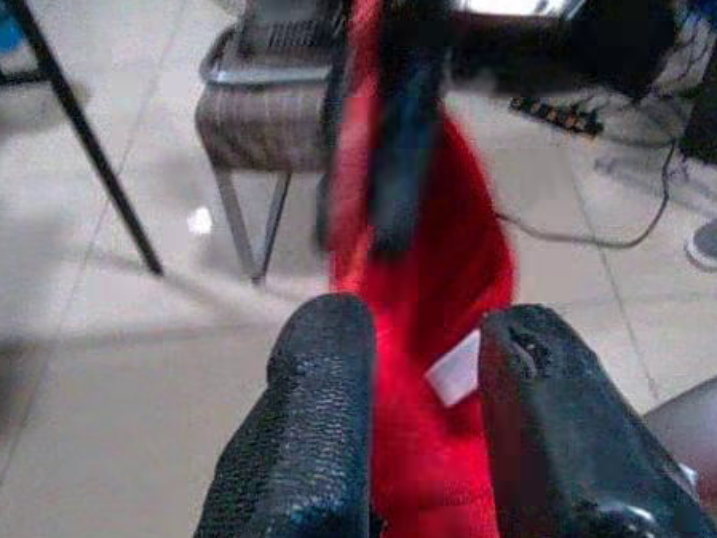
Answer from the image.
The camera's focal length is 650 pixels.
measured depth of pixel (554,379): 72mm
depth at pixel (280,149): 1086mm
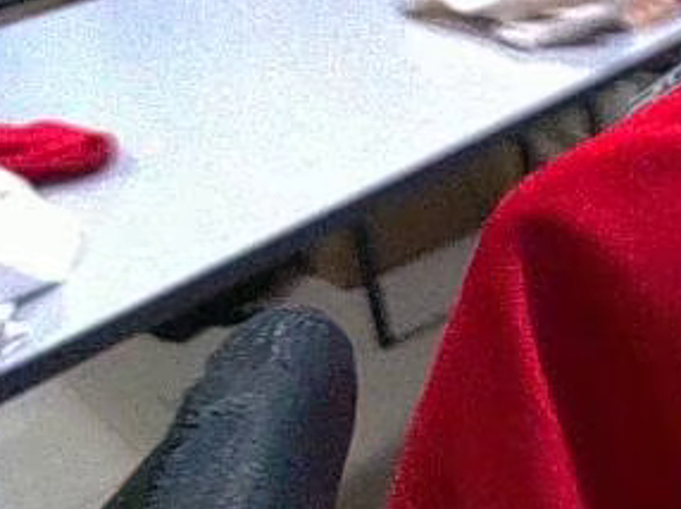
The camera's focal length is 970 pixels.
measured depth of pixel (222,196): 593mm
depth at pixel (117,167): 664mm
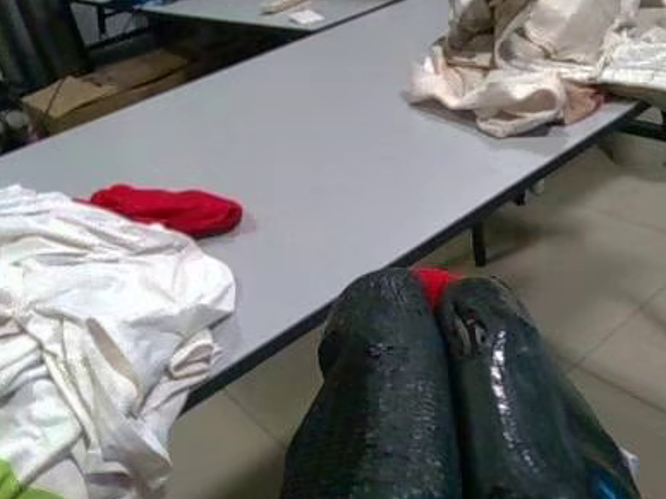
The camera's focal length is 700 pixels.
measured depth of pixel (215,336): 583mm
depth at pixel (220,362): 554mm
